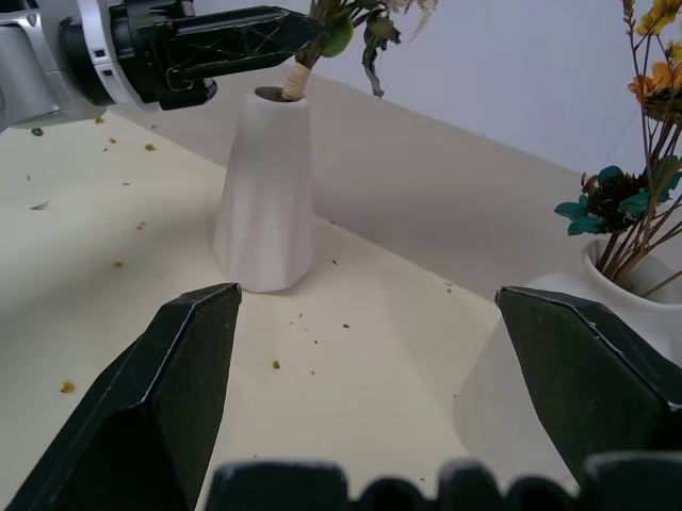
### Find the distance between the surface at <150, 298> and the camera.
I'd estimate 12.3 in.

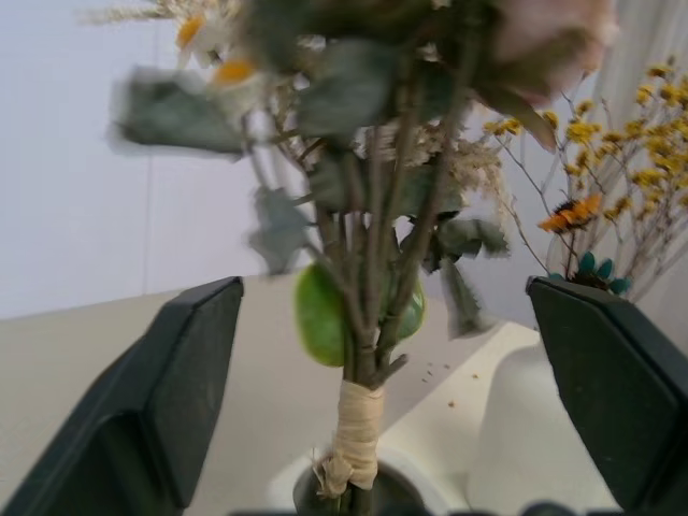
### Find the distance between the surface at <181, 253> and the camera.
I'd estimate 23.8 in.

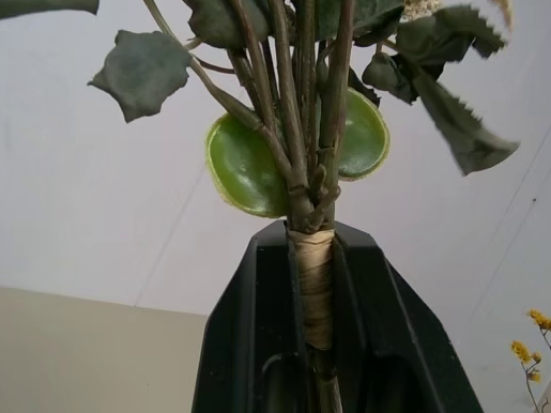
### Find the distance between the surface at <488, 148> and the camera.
I'd estimate 4.4 in.

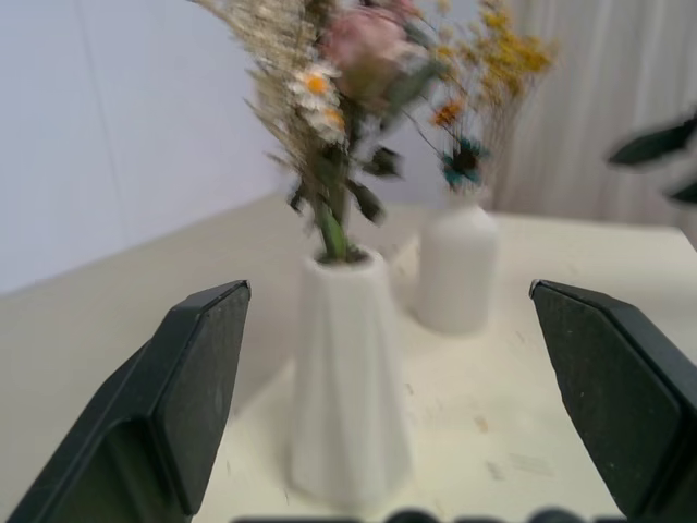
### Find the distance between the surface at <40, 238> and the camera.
I'd estimate 21.3 in.

